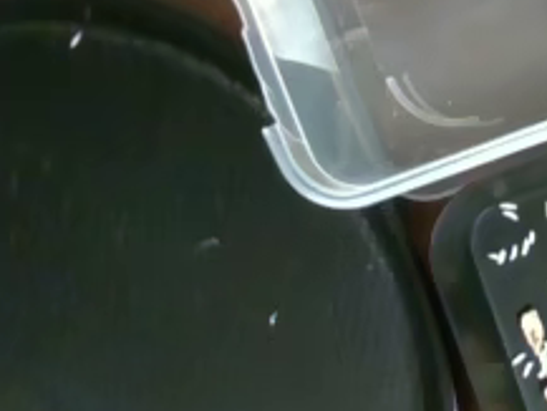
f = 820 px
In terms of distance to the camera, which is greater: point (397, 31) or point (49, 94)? Point (49, 94)
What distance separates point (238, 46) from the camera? 32.8 centimeters
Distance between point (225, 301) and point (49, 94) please 11.5 centimeters
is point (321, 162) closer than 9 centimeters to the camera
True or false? False
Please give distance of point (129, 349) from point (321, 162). 16.8 centimeters
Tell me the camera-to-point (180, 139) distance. 34.7 centimeters
